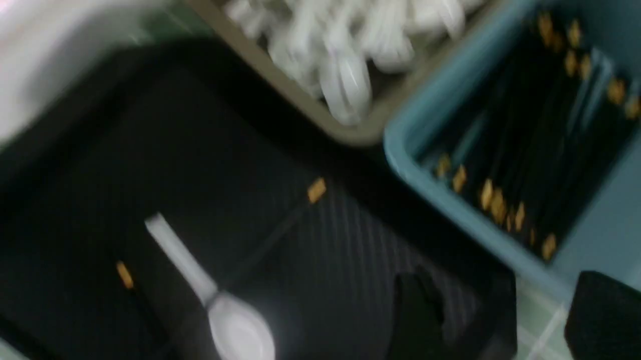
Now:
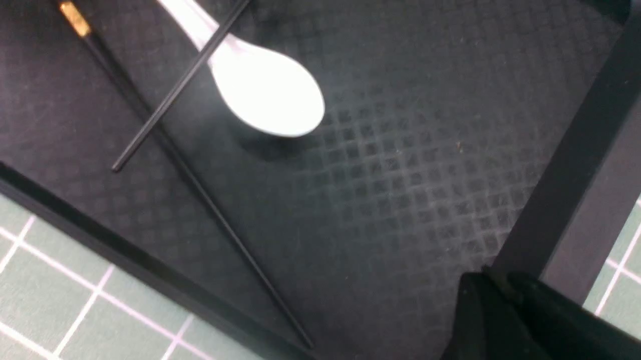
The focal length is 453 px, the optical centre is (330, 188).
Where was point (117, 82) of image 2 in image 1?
[150, 326]
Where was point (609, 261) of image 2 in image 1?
out of view
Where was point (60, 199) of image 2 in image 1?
out of view
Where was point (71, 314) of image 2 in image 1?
out of view
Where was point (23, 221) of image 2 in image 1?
out of view
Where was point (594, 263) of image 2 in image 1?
out of view
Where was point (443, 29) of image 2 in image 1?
[372, 303]
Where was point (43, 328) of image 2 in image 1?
out of view
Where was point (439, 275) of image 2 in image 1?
out of view
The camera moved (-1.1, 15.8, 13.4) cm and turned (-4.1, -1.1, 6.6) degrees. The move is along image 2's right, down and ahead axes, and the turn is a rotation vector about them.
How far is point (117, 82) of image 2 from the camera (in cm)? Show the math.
Match in image 1: (150, 326)
Lens distortion: small
Without the rotation = (150, 326) rotated by (4.1, 1.1, -6.6) degrees = (178, 309)
Shift in y = 309 - 82 = 227 px
Pixels from centre = 309 - 188 = 121 px
Depth = (focal length · move down - pixels from centre · move ahead) / shift = (453 · 15.8 - 121 · 13.4) / 227 = (7157.4 - 1621.4) / 227 = 5536 / 227 = 24.4 cm
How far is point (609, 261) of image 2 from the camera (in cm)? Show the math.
Match in image 1: out of view, so can't triangulate
Estimated depth ≈ 26.1 cm
